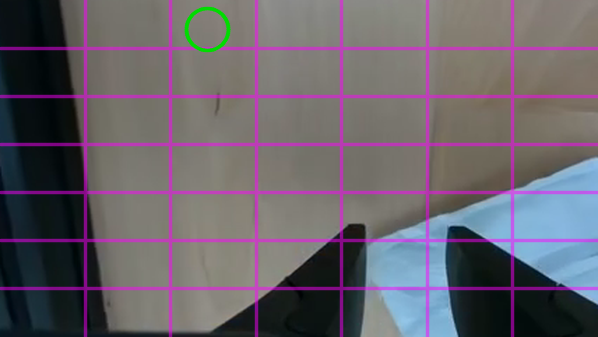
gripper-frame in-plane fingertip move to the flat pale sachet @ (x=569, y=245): 1.7 inches to the right, 0.2 inches down
